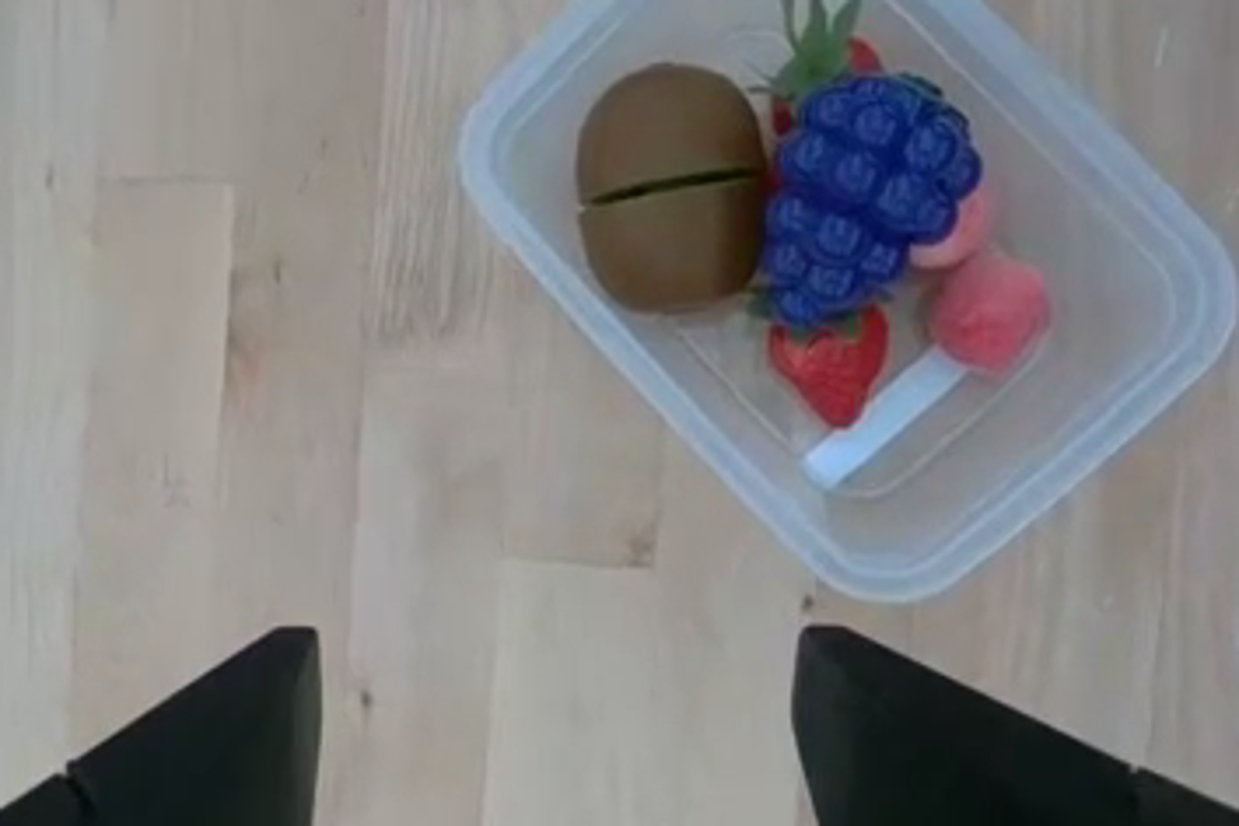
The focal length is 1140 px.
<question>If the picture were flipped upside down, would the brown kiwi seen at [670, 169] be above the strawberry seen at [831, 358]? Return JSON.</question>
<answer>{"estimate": "no"}</answer>
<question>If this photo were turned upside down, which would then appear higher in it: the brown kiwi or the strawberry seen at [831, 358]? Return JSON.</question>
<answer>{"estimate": "the strawberry"}</answer>
